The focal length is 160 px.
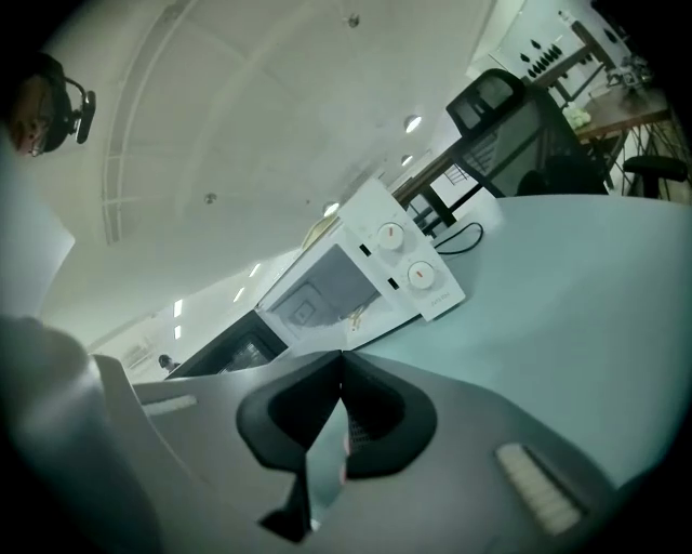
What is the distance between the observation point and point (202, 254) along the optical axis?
2609mm

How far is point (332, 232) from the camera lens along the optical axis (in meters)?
0.32

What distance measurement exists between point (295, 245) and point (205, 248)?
267.0 cm

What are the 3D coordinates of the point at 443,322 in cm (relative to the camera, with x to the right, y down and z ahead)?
(17.4, 8.8, 25.6)

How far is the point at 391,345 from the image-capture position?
30.9 centimetres

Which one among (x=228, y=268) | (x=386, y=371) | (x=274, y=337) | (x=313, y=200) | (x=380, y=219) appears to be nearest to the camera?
(x=386, y=371)

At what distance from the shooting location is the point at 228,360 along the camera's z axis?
32.2cm

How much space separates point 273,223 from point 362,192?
13.957 ft

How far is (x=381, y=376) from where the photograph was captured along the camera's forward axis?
72mm

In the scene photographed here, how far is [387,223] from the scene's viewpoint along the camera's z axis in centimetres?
25.2

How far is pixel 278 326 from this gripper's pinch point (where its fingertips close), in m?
0.42

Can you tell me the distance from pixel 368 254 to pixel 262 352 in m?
0.38

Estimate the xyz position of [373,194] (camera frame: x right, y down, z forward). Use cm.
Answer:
(4.6, -12.7, 24.7)

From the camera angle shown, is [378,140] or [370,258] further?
[378,140]

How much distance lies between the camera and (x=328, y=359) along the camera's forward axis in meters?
0.09

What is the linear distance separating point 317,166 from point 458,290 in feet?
13.81

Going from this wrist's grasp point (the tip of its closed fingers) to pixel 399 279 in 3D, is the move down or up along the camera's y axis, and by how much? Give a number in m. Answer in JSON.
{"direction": "up", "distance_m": 0.041}

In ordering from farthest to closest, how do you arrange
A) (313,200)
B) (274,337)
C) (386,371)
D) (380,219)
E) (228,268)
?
(313,200) > (228,268) > (274,337) > (380,219) > (386,371)

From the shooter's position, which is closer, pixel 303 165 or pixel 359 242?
pixel 359 242

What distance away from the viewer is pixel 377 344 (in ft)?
1.14

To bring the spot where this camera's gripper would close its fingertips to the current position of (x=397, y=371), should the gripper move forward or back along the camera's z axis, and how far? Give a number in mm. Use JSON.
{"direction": "back", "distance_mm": 31}

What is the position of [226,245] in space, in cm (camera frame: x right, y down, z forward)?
(-255.4, -60.1, 306.6)

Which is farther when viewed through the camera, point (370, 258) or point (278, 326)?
point (278, 326)

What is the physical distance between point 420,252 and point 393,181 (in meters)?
6.33

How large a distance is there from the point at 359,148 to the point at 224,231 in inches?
150.58

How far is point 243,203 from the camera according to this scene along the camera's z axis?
2.98 metres

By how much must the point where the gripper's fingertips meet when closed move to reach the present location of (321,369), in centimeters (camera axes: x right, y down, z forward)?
(-0.6, 0.0, -2.5)
